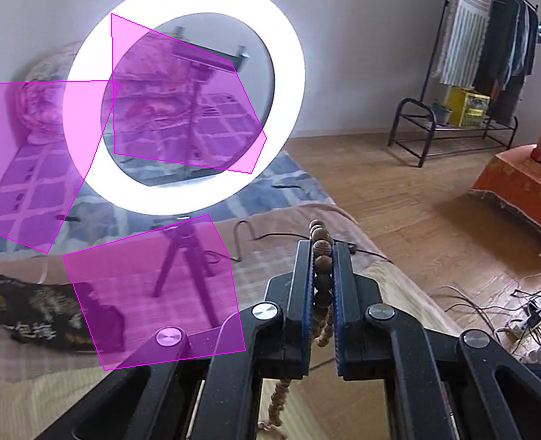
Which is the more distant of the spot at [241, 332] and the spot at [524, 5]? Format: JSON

{"estimate": "spot at [524, 5]"}

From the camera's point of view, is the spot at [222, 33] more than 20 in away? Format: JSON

{"estimate": false}

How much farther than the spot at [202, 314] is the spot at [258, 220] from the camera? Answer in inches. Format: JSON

{"estimate_in": 8.2}

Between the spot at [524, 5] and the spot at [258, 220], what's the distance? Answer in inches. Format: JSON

{"estimate_in": 93.4}

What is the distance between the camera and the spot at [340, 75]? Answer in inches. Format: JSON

{"estimate_in": 68.8}

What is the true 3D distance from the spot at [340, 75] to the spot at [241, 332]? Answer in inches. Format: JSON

{"estimate_in": 77.1}

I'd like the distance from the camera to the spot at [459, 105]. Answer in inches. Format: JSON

{"estimate_in": 69.3}

